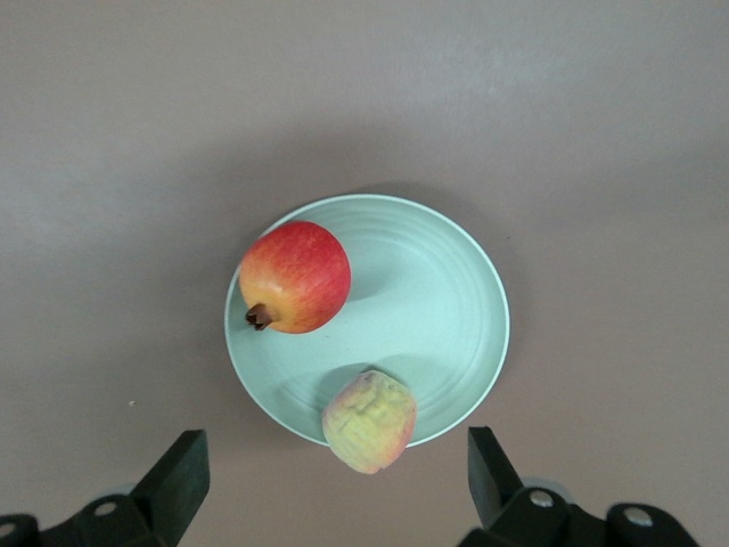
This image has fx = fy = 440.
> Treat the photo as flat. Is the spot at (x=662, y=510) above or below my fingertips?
Below
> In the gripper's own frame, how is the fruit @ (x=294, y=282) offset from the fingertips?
Left 3.5 cm, up 4.1 cm and forward 12.8 cm
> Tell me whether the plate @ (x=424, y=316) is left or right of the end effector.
Right
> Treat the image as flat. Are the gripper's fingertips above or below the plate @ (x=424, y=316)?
Below
